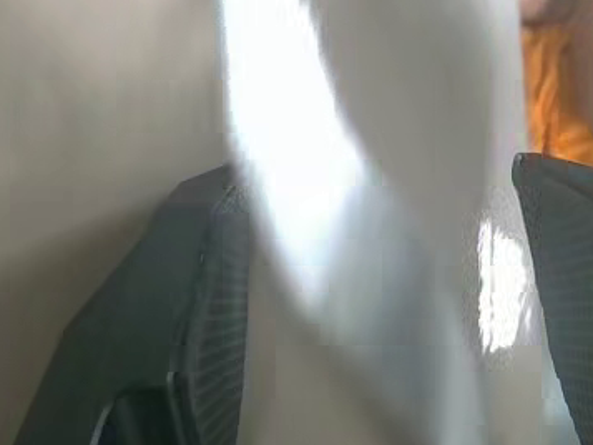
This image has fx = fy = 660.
estimated depth of the spot at pixel (78, 100) = 8.9 cm
3D dist the spot at pixel (575, 220) to the spot at pixel (78, 100) = 6.6 cm
true distance the spot at pixel (67, 241) to the spot at pixel (577, 377) = 6.3 cm
